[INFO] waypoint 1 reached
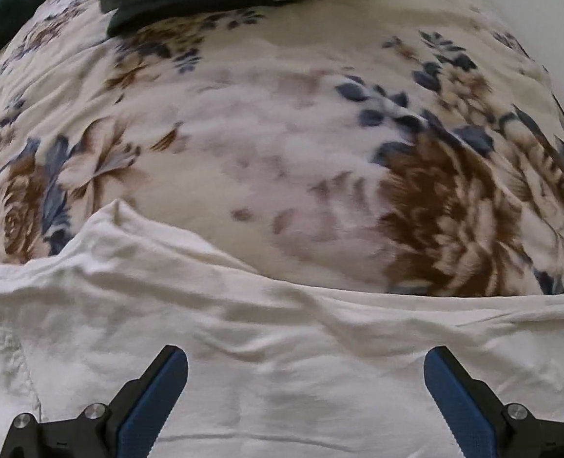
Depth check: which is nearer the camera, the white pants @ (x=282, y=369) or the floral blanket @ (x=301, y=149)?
The white pants.

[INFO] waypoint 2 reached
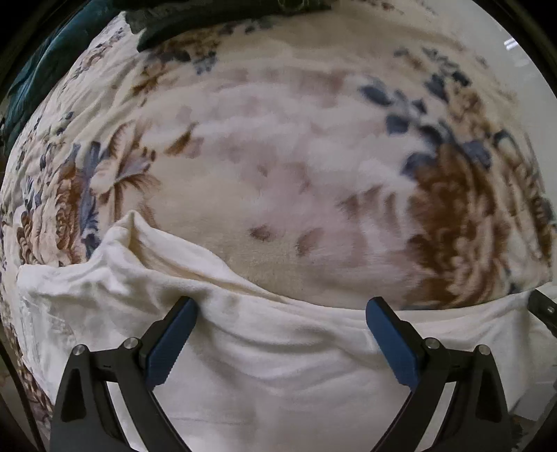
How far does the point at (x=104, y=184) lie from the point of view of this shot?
13.7 centimetres.

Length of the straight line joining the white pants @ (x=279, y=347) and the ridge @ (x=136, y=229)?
11.2 centimetres.

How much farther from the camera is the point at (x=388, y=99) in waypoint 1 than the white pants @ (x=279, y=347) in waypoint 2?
11.5 centimetres.

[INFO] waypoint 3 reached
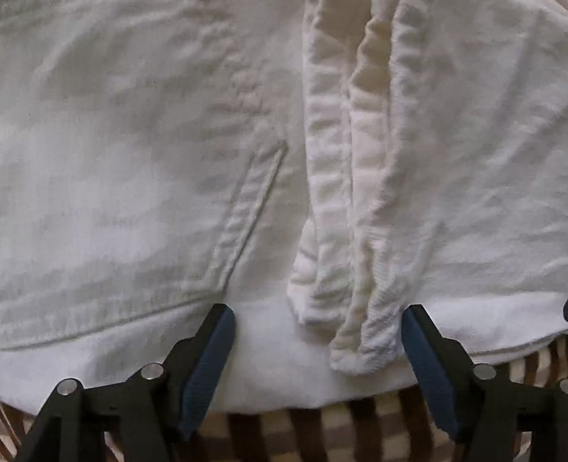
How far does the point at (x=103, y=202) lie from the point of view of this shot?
10.4 centimetres.

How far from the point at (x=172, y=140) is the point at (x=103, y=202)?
3.5 centimetres.

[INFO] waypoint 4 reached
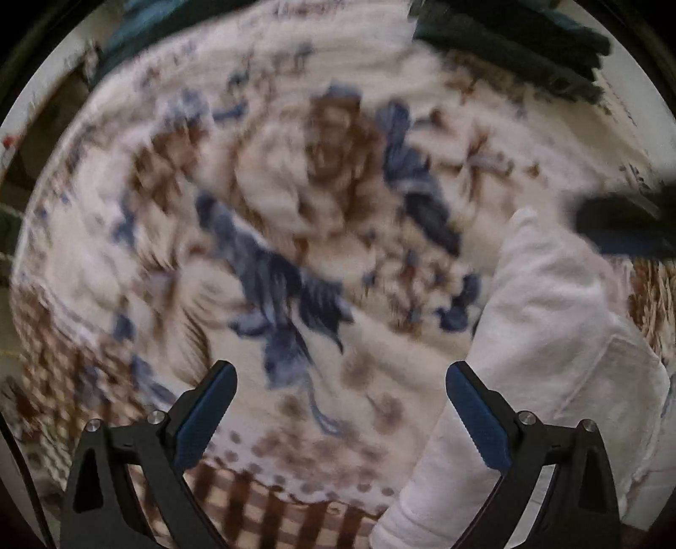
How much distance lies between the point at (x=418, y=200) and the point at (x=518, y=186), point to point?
9.3 centimetres.

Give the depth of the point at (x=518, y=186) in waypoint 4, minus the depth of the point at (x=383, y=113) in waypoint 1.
-4.6 centimetres.

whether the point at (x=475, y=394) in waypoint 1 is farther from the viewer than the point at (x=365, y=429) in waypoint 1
No.

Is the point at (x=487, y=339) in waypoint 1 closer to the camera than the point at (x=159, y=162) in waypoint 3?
No.

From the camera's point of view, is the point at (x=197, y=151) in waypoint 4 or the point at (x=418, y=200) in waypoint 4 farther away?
The point at (x=197, y=151) in waypoint 4.

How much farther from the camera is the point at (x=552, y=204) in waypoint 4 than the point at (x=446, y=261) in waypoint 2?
5.0 centimetres.

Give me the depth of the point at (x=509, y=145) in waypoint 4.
17.3 centimetres.

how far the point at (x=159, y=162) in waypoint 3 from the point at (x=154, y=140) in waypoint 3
0.9 centimetres.

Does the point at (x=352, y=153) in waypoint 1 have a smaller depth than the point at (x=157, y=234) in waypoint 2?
No.

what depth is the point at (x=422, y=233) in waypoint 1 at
18.1 centimetres.

